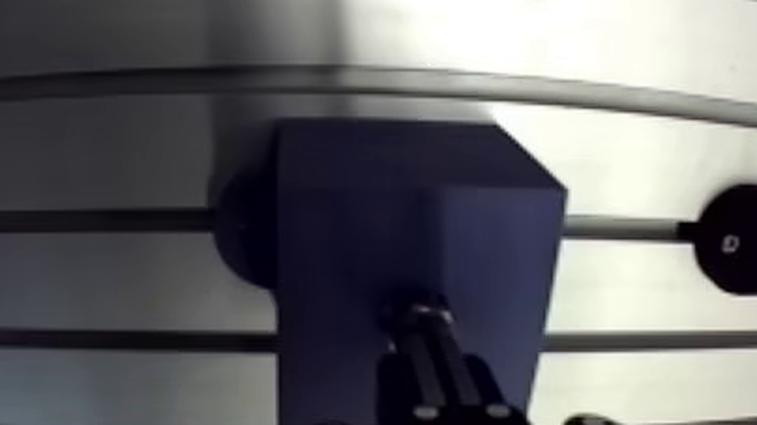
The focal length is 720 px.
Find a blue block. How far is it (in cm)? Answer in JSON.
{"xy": [416, 201], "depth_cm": 17.6}
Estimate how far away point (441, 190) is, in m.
0.175
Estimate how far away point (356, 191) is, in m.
0.174
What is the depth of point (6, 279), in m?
0.261
